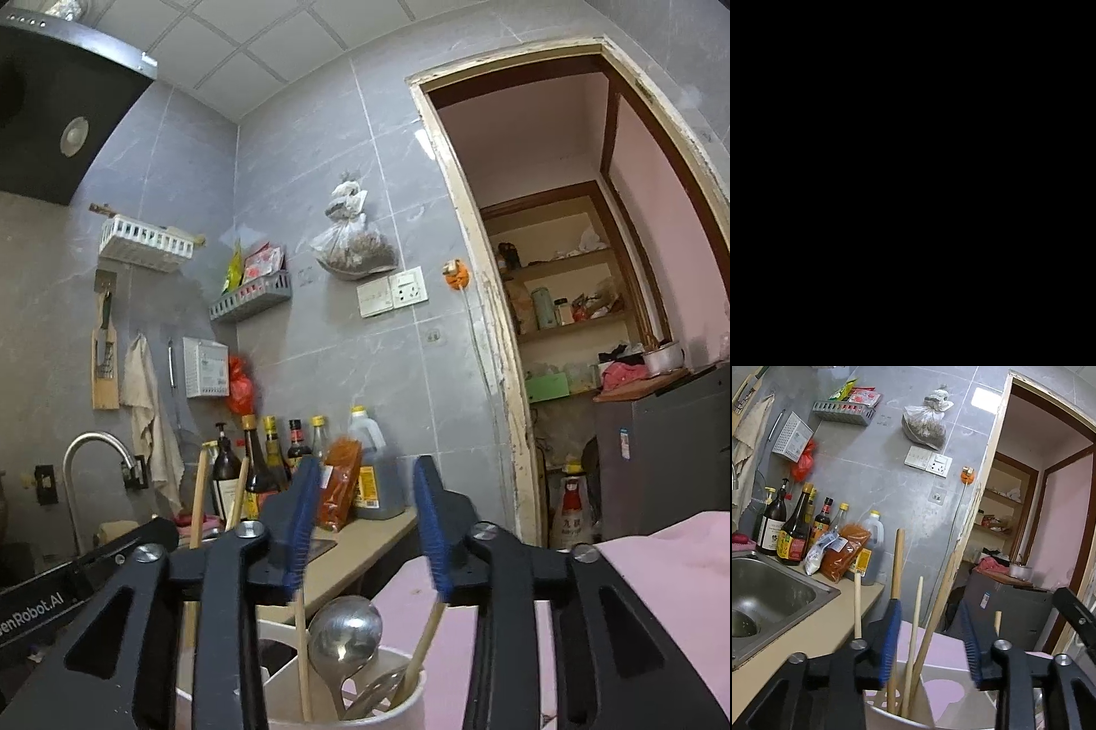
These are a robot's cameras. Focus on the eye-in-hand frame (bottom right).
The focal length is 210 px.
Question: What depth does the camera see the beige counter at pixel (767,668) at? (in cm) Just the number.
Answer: 19

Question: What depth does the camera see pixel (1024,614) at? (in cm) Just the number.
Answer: 116

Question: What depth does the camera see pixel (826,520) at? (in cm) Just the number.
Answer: 74

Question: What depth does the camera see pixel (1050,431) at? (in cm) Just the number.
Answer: 147

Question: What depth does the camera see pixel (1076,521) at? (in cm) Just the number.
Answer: 118

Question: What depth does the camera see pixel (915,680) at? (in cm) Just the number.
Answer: 14

